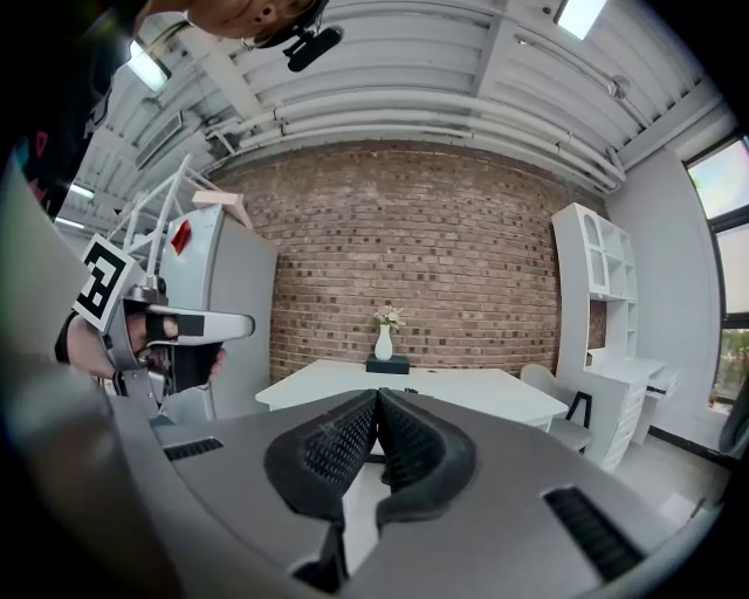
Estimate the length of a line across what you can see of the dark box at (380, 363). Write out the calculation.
True span ≈ 24.8 cm
Endpoints: (365, 362), (408, 365)
Span in pixels = √((408 - 365)² + (365 - 362)²) = 43 px
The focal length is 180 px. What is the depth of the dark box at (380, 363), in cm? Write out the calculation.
Distance from the camera = focal length · true span / span in pixels = 180 · 24.8 / 43 = 103.8 cm
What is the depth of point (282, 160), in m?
1.324
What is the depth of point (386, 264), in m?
1.176
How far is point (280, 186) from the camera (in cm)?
129.8
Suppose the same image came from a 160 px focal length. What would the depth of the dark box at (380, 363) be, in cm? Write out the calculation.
Distance from the camera = focal length · true span / span in pixels = 160 · 24.8 / 43 = 92.3 cm
